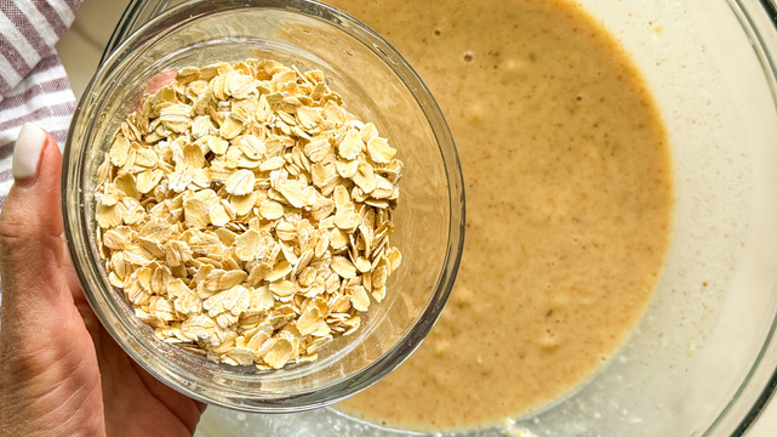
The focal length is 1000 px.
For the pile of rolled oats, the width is 8.8 cm.
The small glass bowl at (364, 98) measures 12.8 cm across.
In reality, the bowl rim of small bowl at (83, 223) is 12.3 cm wide.
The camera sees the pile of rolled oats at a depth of 28.3 cm.
